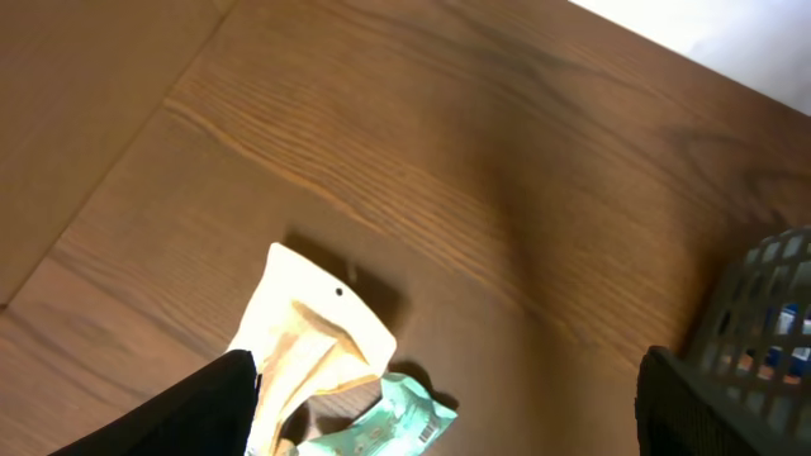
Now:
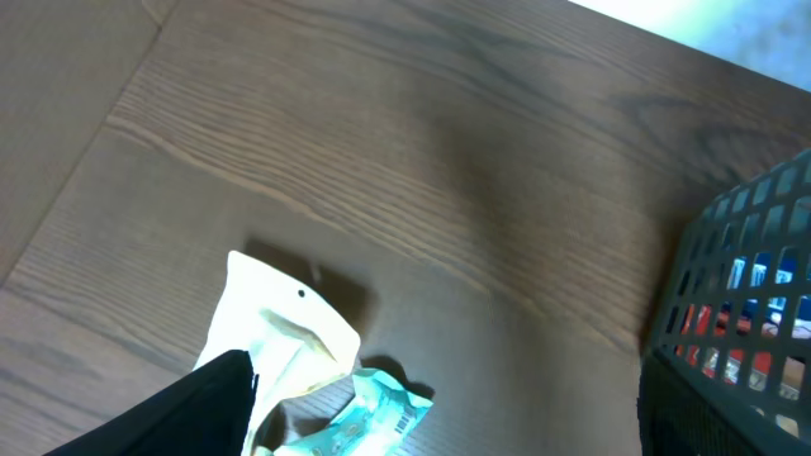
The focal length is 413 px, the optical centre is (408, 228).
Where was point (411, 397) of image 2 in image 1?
[436, 406]
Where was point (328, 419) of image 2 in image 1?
[351, 420]
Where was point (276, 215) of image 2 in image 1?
[318, 212]
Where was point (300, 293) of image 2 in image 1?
[338, 291]
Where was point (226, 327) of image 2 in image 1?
[259, 317]
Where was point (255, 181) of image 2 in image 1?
[301, 177]
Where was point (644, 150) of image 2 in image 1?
[689, 184]
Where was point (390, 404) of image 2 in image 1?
[417, 412]
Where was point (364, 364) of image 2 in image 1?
[392, 368]
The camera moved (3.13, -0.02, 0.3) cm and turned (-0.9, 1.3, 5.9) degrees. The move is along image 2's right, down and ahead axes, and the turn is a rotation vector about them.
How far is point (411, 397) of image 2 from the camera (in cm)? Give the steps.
In image 1: (436, 406)
Lens distortion: small
With the camera's turn undone = (436, 406) rotated by (0.9, -1.3, -5.9) degrees = (444, 395)
Shift in x = 444 - 411 = 33 px
Pixels from centre = 444 - 408 = 36 px
Depth = (focal length · move right - pixels from centre · move ahead) / shift = (413 · 3.13 - 36 · 0.3) / 33 = (1292.69 - 10.8) / 33 = 1281.89 / 33 = 38.8 cm
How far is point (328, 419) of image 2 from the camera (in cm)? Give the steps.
In image 1: (351, 420)
Lens distortion: small
With the camera's turn undone = (351, 420) rotated by (0.9, -1.3, -5.9) degrees = (362, 418)
Shift in x = 362 - 328 = 34 px
Pixels from centre = 362 - 408 = -46 px
Depth = (focal length · move right - pixels from centre · move ahead) / shift = (413 · 3.13 - (-46) · 0.3) / 34 = (1292.69 - (-13.8)) / 34 = 1306.49 / 34 = 38.4 cm
